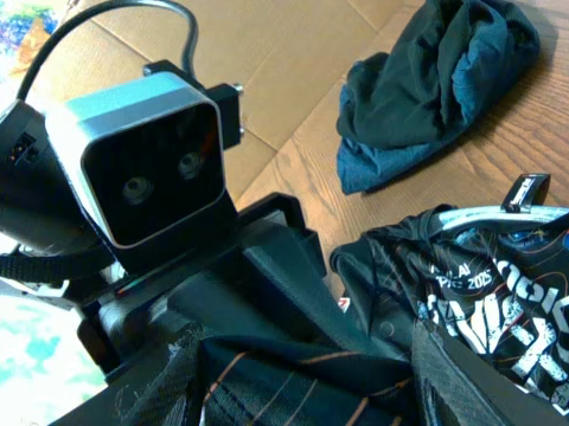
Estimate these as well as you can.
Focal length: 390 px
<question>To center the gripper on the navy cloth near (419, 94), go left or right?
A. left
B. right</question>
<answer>B</answer>
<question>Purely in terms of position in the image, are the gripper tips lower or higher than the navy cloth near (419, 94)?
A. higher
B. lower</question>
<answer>B</answer>
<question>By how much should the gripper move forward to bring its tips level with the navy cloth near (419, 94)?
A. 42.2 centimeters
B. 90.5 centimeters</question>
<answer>A</answer>
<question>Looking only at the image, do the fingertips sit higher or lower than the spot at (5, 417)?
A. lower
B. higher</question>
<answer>B</answer>
